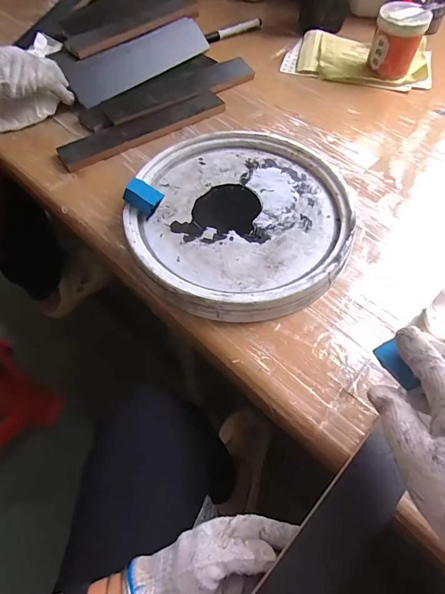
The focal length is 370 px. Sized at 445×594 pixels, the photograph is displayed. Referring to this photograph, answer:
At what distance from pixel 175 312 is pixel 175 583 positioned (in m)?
0.255

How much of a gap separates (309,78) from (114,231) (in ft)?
1.606

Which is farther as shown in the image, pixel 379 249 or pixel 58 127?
pixel 58 127

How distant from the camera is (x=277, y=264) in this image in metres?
0.444

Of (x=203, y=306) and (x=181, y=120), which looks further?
(x=181, y=120)

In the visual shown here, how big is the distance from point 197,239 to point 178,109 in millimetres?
292

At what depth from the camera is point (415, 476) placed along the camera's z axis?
225 millimetres

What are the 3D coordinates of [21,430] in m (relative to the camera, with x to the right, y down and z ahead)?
(-0.614, 0.407, 1.122)

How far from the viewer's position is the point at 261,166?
537 mm

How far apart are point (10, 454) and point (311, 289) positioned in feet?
3.705

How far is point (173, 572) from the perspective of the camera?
1.014ft

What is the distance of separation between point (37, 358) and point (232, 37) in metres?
1.134

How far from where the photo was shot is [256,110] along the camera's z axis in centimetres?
64.2

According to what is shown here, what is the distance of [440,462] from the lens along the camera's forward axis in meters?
0.217

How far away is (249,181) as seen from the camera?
1.710 ft

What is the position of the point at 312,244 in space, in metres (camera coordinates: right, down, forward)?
(0.113, -0.066, 0.461)

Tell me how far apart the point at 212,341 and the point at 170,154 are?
11.52 inches

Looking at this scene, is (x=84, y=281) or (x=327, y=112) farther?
(x=84, y=281)

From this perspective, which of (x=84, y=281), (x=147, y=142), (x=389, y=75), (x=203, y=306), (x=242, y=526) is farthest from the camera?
(x=84, y=281)

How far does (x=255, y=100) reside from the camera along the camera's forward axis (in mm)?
652

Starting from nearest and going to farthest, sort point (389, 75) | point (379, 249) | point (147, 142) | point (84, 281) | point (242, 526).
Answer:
point (242, 526) < point (379, 249) < point (147, 142) < point (389, 75) < point (84, 281)

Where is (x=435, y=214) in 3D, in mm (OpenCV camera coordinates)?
(305, -118, 524)

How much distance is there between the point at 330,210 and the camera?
490 millimetres
